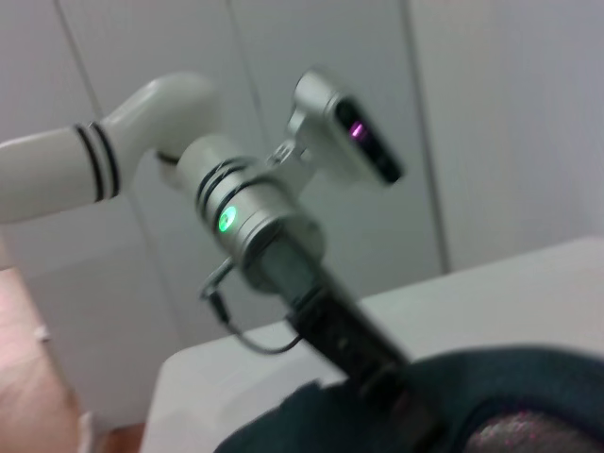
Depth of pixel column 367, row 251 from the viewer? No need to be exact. 1.5 m
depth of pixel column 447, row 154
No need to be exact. 1.3 m
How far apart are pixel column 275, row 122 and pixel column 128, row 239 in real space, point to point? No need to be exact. 0.5 m
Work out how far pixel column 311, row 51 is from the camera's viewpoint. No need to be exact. 1.3 m
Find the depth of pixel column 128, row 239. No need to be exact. 1.5 m
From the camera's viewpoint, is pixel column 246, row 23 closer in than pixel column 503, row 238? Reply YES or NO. NO
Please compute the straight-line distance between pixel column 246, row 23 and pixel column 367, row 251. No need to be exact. 0.6 m
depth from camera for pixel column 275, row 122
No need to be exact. 1.4 m
